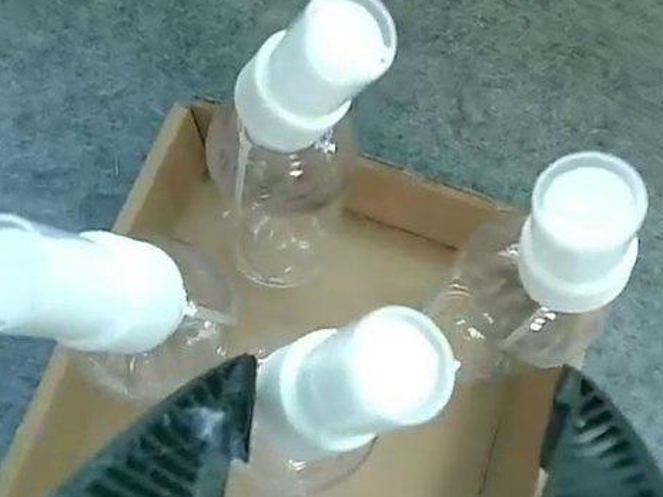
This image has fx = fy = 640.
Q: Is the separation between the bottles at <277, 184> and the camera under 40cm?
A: yes
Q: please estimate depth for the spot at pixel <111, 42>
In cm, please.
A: 26.5cm
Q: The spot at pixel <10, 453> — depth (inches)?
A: 7.0in
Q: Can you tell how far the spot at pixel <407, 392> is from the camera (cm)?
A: 9.2cm
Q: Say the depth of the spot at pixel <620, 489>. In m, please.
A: 0.091m
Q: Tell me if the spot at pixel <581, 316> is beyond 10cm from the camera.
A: yes
